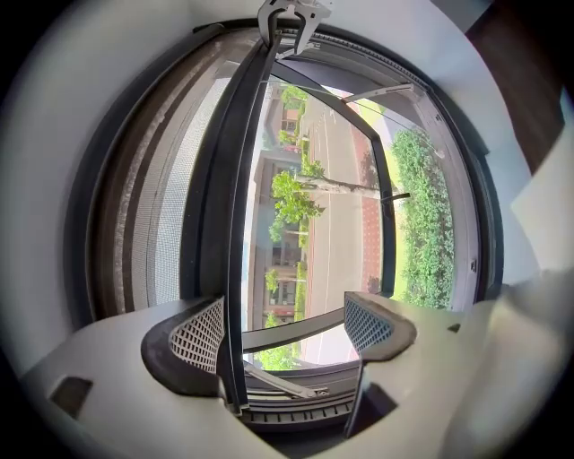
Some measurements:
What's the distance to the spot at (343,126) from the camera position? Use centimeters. 45.9 centimeters
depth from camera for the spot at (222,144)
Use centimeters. 12.0 centimeters
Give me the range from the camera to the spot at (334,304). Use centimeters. 33.0 centimeters
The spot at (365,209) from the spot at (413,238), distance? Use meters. 3.999 meters
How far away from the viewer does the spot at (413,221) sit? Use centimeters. 294.9 centimeters
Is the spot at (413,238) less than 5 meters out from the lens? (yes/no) Yes
